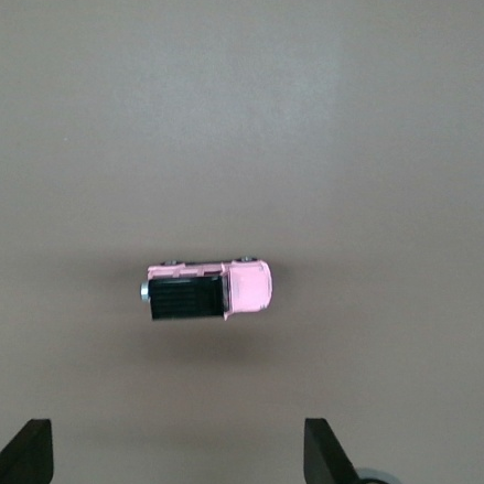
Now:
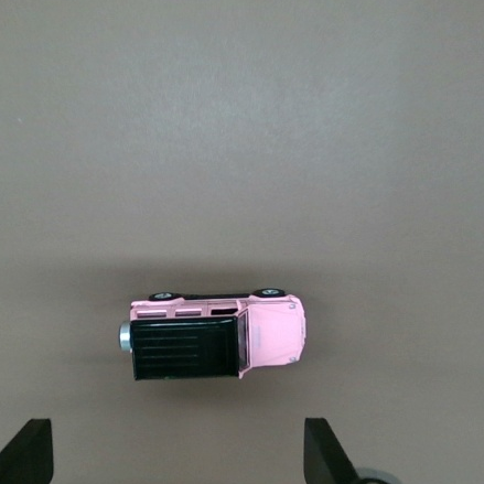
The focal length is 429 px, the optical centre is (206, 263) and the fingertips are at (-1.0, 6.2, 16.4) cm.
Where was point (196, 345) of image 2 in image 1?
[194, 295]
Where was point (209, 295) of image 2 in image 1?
[203, 262]
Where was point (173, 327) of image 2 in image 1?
[178, 284]
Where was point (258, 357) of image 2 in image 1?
[237, 305]
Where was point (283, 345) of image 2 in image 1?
[256, 296]
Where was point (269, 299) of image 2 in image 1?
[245, 264]
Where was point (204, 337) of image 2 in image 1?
[199, 290]
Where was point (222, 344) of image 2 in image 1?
[211, 294]
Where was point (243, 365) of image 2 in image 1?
[226, 310]
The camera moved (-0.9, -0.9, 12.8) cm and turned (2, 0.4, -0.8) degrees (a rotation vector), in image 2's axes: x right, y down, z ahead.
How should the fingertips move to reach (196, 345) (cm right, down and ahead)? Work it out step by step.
Same point in image 1: (194, 295)
Lens distortion: small
With the camera's turn undone = (194, 295) rotated by (-2, -0.4, 0.8) degrees = (190, 310)
Shift in y = 310 - 345 = -35 px
Pixels from centre = 310 - 263 = 47 px
Depth = (focal length × move down - pixels from centre × move ahead) / shift = (429 × (-0.9) - 47 × 12.8) / (-35) = (-386.1 - 601.6) / (-35) = -987.7 / (-35) = 28.2 cm
Right of the camera = (x - centre x) × depth / focal length = (196 - 206) × 28.2 / 429 = -0.7 cm
Down from the camera = (y - centre y) × depth / focal length = (345 - 263) × 28.2 / 429 = 5.4 cm
From the fingertips = (right, down, depth) - fingertips = (-0.7, 5.4, 28.2) - (-1.0, 6.2, 16.4) = (0.3, -0.8, 11.8) cm
Is that point where the fingertips would close? no
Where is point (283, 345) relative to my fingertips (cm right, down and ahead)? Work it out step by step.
Same point in image 1: (256, 296)
Lens distortion: small
With the camera's turn undone = (256, 296) rotated by (-2, -0.4, 0.8) degrees = (253, 312)
Shift in y = 312 - 345 = -33 px
Pixels from centre = 312 - 263 = 49 px
Depth = (focal length × move down - pixels from centre × move ahead) / shift = (429 × (-0.9) - 49 × 12.8) / (-33) = (-386.1 - 627.2) / (-33) = -1013.3 / (-33) = 30.7 cm
Right of the camera = (x - centre x) × depth / focal length = (283 - 206) × 30.7 / 429 = 5.5 cm
Down from the camera = (y - centre y) × depth / focal length = (345 - 263) × 30.7 / 429 = 5.9 cm
From the fingertips = (right, down, depth) - fingertips = (5.5, 5.9, 30.7) - (-1.0, 6.2, 16.4) = (6.5, -0.3, 14.3) cm
Is that point where the fingertips would close? no
